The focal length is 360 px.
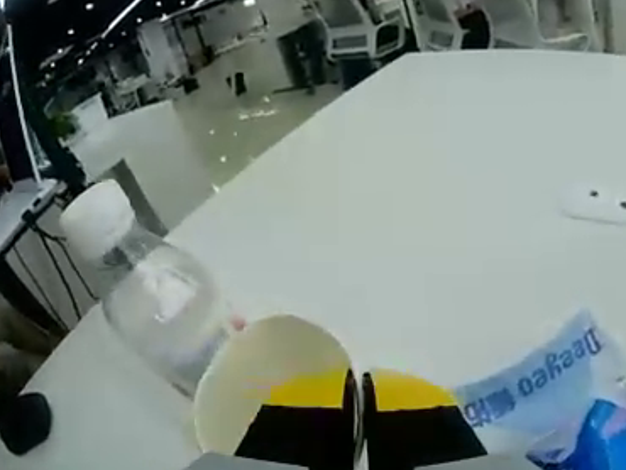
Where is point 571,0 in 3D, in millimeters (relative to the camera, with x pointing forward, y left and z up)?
(1491, -1624, 1527)

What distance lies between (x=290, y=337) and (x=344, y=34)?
2798 mm

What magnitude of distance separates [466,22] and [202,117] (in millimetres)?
3690

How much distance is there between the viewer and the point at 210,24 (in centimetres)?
481.0

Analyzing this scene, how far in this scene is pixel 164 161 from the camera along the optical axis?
68.73 inches

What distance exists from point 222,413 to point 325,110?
61.2 cm

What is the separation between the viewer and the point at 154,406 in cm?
25.0

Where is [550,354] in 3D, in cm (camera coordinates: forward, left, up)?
(15.4, -12.5, -6.7)

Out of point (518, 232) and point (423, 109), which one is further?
point (423, 109)

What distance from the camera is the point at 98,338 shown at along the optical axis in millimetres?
343

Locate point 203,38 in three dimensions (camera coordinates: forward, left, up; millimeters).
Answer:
(4928, 1839, 3090)

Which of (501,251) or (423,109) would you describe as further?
(423,109)

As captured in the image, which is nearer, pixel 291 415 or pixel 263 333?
pixel 291 415

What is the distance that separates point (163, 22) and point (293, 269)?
20.076 feet

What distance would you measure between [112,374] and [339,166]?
0.36 meters

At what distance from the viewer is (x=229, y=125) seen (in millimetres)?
3764

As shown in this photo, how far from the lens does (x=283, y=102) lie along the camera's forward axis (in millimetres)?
3779

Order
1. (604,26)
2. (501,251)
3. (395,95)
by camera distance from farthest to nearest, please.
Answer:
(604,26)
(395,95)
(501,251)

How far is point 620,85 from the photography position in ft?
1.29

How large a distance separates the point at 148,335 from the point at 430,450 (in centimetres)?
12.2

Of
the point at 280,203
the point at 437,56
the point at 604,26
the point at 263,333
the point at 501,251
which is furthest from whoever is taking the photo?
the point at 604,26

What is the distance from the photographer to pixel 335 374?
105mm

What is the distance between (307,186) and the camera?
0.44 meters
